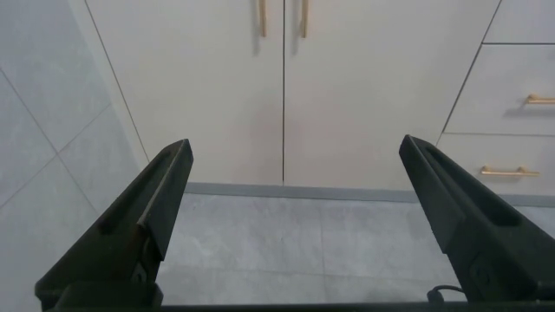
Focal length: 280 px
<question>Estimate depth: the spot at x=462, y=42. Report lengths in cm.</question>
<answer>about 58.7 centimetres</answer>
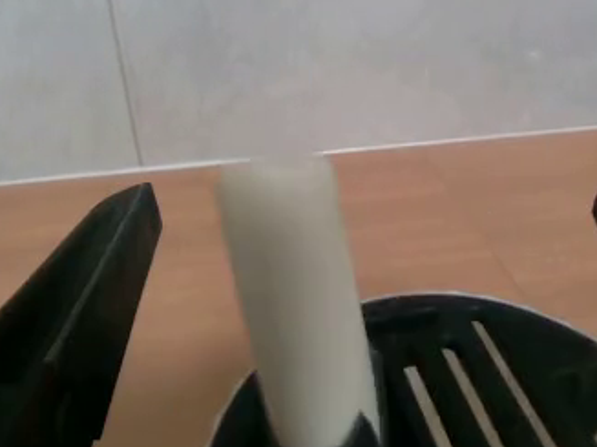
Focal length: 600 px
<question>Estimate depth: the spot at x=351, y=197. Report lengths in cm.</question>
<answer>about 60.5 centimetres</answer>
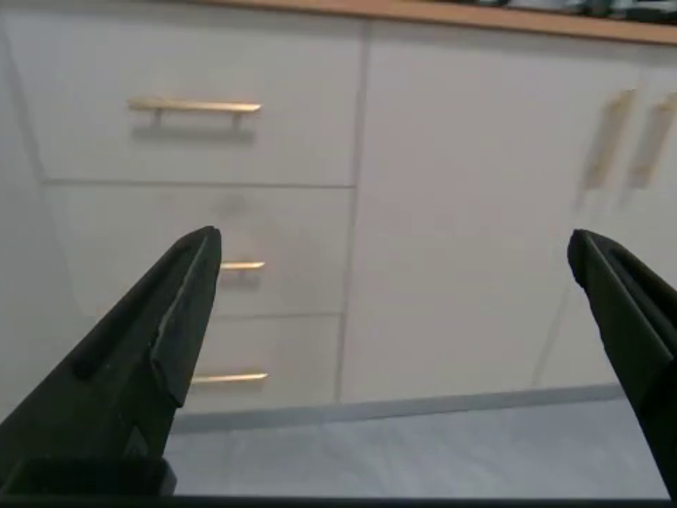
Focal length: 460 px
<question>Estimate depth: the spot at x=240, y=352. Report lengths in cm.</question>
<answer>about 80.5 centimetres</answer>
